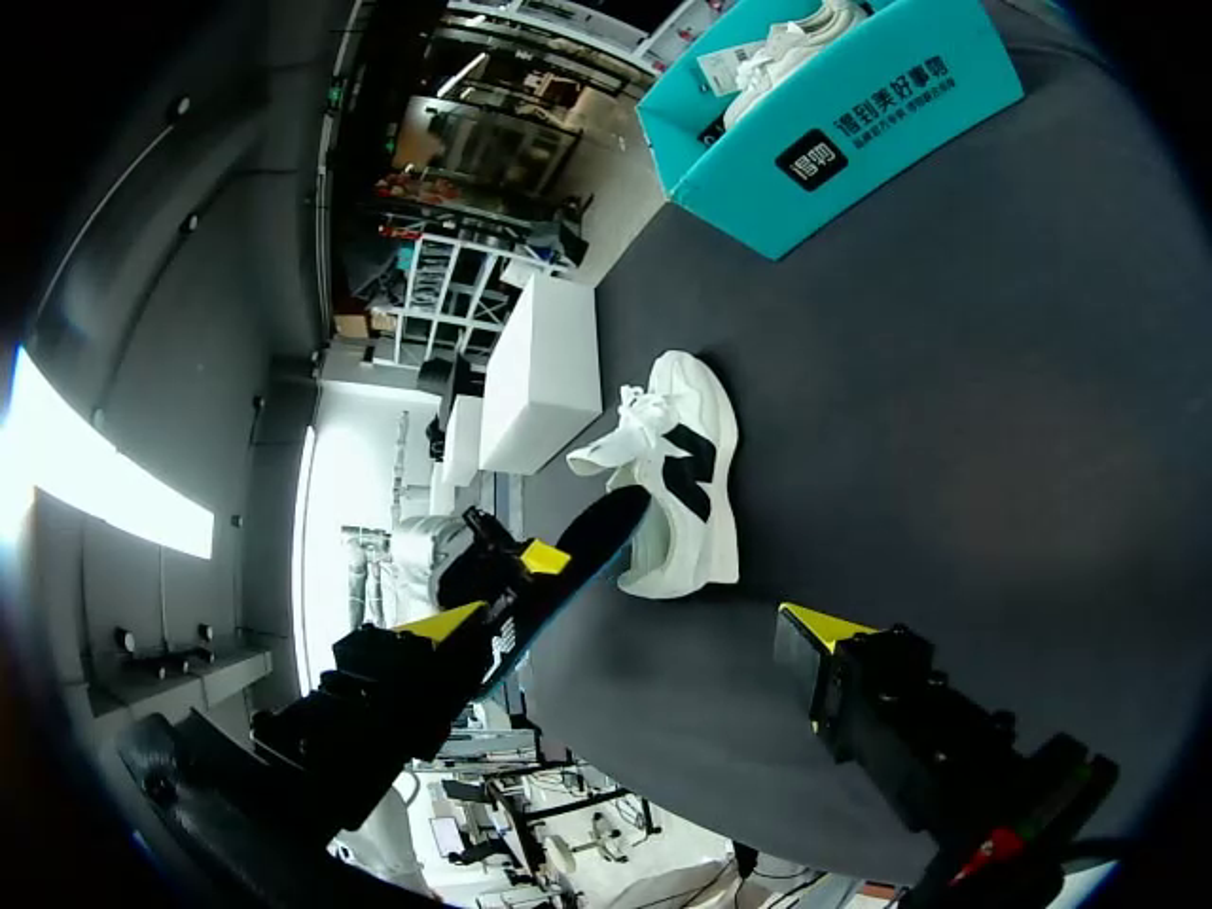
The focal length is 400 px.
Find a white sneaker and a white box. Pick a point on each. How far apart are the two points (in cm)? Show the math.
White sneaker: at (671, 445), depth: about 40.9 cm
White box: at (540, 383), depth: about 64.6 cm
Difference in the image plane: about 22.8 cm
Depth difference = 64.6 - 40.9 = 23.7 cm
Total distance = sqrt(difference in the image plane^2 + depth difference^2) = sqrt(22.8^2 + 23.7^2) = 32.9 cm
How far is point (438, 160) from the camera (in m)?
3.551
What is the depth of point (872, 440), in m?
0.293
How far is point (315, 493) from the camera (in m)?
3.621
